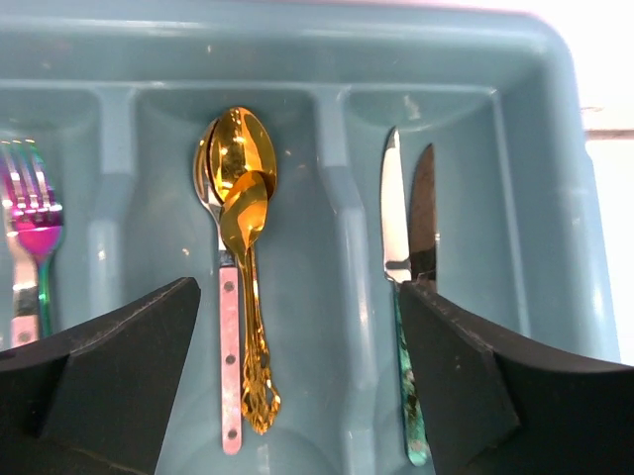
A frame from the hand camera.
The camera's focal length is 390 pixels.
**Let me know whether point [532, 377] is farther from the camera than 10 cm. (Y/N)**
N

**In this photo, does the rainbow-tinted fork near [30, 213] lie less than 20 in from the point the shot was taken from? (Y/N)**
Y

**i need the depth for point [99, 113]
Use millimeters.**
It's roughly 204 mm from the lens.

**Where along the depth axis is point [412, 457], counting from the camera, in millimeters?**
254 mm or so.

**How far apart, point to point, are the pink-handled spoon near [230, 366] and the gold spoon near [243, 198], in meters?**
Around 0.104 m.

